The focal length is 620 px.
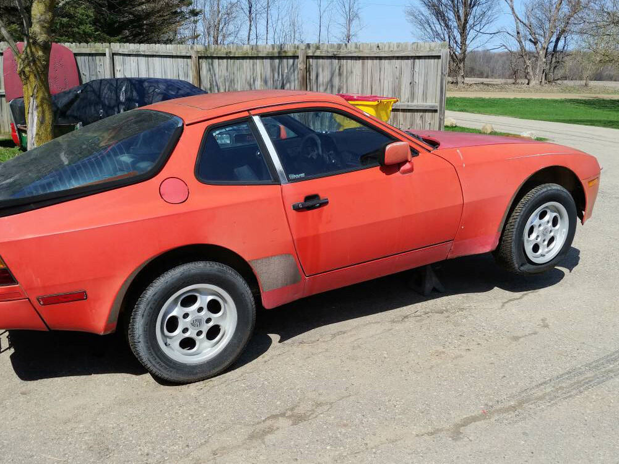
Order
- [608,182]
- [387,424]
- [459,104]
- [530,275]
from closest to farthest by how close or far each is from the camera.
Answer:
[387,424] → [530,275] → [608,182] → [459,104]

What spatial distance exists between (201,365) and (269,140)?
57.3 inches

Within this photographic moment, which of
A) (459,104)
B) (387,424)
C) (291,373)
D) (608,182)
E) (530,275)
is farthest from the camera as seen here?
(459,104)

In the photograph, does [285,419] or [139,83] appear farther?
[139,83]

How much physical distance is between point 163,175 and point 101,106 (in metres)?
8.06

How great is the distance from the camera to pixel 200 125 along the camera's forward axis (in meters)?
3.76

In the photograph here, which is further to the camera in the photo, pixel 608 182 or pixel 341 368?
pixel 608 182

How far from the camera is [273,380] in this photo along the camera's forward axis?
369 centimetres

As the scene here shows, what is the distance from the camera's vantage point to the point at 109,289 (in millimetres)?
3369

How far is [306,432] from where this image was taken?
3161 mm

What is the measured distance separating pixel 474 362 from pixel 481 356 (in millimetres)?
103

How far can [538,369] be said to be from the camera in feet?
12.2

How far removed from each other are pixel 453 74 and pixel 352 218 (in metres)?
62.4

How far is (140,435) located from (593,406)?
2.41 metres

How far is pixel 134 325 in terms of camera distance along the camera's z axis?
11.2ft

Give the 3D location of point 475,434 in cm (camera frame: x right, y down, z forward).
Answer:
(83, 102, 309)

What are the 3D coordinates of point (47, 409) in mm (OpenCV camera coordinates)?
(-1456, 989, 3451)

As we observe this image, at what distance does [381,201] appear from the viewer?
4109mm

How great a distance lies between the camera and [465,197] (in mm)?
4428

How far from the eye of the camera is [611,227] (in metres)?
6.81

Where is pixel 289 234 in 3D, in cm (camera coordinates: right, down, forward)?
(-12, 2, 381)

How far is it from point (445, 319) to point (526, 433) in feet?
4.69

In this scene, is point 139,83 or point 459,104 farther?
point 459,104
